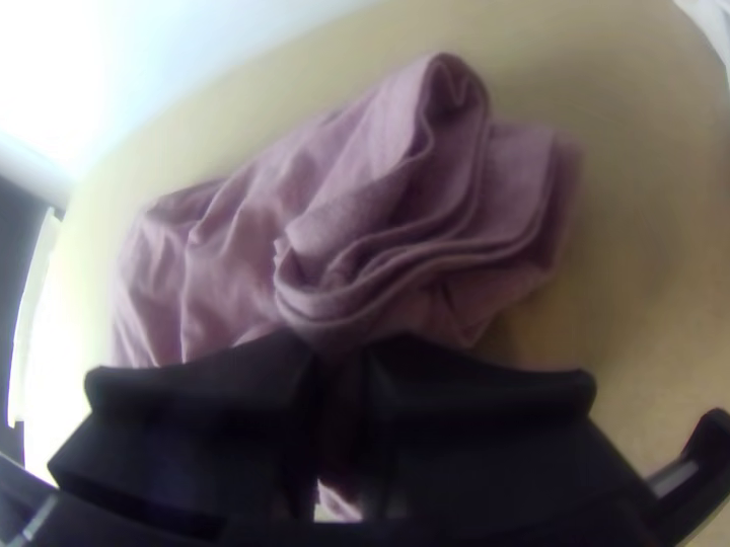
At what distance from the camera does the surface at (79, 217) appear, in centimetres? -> 43.8 cm.
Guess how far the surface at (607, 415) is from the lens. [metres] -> 0.086 m.
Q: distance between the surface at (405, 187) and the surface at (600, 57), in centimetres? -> 13.4 cm.
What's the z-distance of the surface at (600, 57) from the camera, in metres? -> 0.115 m.
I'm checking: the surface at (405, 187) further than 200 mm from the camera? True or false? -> False.
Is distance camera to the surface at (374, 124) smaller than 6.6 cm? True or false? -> False.
